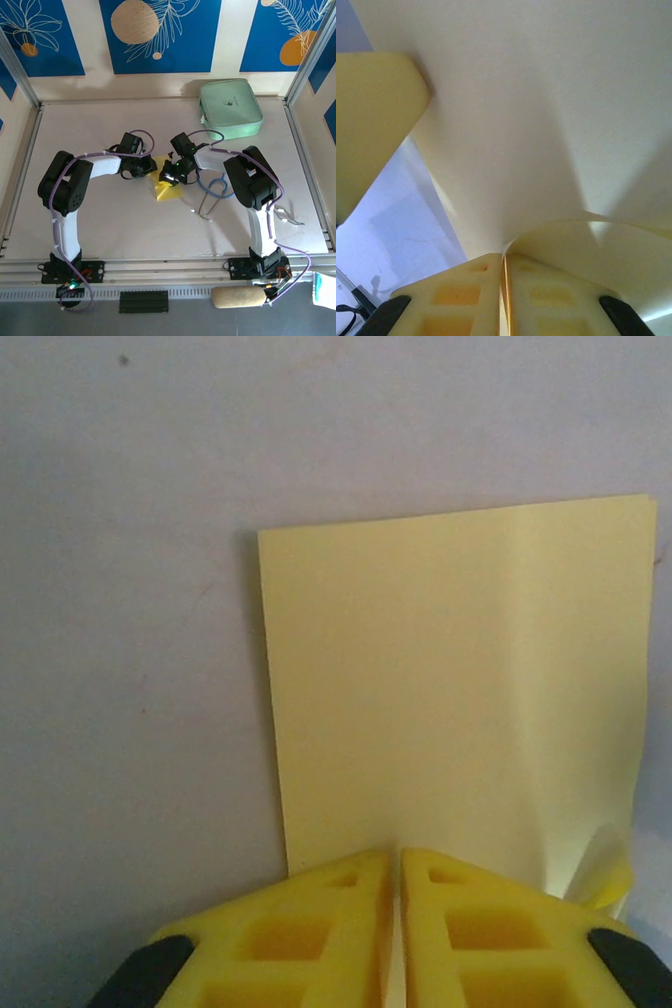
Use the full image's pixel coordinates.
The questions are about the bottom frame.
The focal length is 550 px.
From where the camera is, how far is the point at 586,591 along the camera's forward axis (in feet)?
0.36

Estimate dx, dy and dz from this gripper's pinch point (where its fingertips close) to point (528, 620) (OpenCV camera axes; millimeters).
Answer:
(27, -44, 7)

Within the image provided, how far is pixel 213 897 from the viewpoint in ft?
0.25

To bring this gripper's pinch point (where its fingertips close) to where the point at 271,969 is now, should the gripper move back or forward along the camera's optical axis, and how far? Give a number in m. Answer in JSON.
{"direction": "back", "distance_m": 0.034}

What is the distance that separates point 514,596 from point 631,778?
0.07 m

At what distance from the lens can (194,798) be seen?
72 millimetres

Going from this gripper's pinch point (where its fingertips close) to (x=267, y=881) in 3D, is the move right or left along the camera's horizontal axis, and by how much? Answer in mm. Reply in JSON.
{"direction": "left", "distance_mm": 19}

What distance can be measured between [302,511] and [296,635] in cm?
1.6

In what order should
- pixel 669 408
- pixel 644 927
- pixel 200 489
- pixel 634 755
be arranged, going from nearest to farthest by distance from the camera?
1. pixel 200 489
2. pixel 669 408
3. pixel 634 755
4. pixel 644 927

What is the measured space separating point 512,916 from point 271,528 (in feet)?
0.19

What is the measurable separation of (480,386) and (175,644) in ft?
0.20

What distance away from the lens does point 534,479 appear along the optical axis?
0.310 feet

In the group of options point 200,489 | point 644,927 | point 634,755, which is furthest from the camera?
point 644,927

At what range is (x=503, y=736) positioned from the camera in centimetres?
10.3

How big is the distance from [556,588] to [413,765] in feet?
0.15

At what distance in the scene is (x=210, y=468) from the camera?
0.06 metres

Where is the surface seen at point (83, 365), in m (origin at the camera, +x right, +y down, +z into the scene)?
(-0.025, -0.030, 0.056)

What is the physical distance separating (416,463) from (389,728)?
1.58 inches

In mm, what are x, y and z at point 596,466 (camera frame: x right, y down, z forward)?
(51, -40, 103)

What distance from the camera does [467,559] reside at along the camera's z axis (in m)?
0.09

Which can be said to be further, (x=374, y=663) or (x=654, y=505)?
(x=654, y=505)

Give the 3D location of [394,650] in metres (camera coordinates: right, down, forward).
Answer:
(0.009, -0.003, 0.084)

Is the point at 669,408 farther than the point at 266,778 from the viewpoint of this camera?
Yes

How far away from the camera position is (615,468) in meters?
0.11

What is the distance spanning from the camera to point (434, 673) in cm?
9.0

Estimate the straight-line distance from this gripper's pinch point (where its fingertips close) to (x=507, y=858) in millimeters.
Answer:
33
